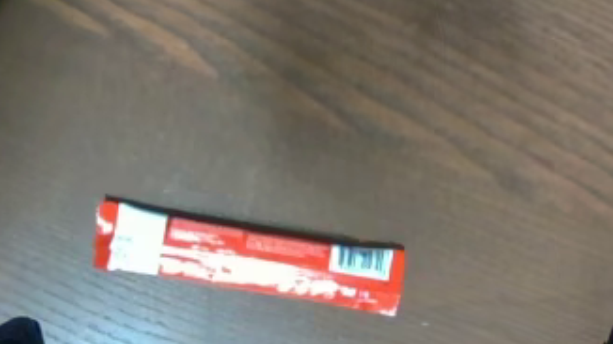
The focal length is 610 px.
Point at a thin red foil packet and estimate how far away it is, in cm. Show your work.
Location: (157, 241)
Edges: (97, 231), (402, 280)
Size in pixels = √((402 − 97)² + (280 − 231)²) = 309 px
Actual size ≈ 15.9 cm
Depth = focal length × actual size / size in pixels = 610 × 15.9 / 309 = 31.4 cm
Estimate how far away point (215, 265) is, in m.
0.313
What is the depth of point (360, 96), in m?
0.336
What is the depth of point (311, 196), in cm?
32.6
